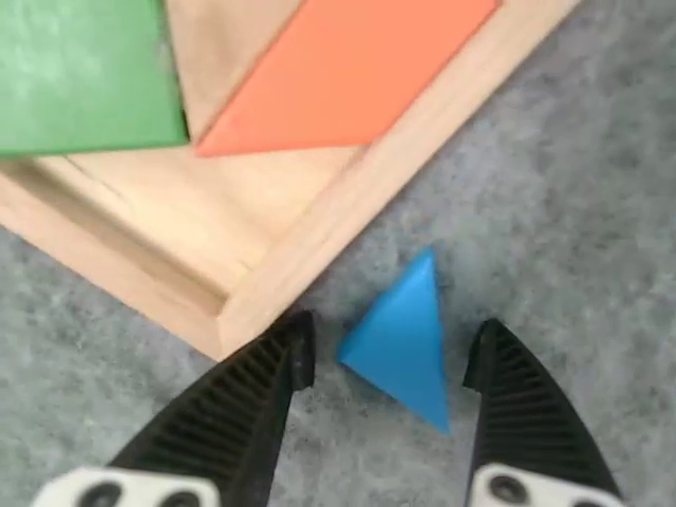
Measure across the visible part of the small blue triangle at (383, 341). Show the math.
True size ~ 2.4 cm
Edges: (340, 345), (441, 338)
Apparent size = sqrt((441 - 340)**2 + (345 - 338)**2) = 101 px
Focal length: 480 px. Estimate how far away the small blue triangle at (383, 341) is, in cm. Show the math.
Depth = focal length * true size / apparent size = 480 * 2.4 / 101 = 11.4 cm
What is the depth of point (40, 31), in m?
0.080
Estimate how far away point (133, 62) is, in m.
0.083
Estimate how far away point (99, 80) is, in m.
0.083
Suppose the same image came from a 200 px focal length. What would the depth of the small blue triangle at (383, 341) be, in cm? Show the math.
Depth = focal length * true size / apparent size = 200 * 2.4 / 101 = 4.8 cm
